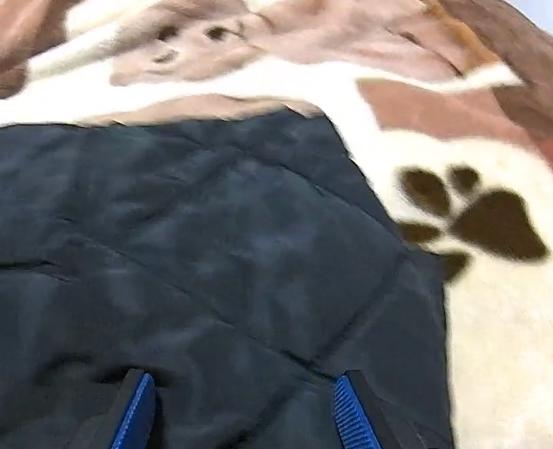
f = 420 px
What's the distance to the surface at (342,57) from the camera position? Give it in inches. 18.5 in or so.
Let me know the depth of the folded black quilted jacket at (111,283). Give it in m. It's 0.141 m away.
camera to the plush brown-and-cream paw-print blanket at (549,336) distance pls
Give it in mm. I'd say 198 mm.
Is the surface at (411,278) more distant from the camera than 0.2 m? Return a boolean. false
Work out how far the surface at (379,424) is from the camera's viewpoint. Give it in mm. Around 85 mm.
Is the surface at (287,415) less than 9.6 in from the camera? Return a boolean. true
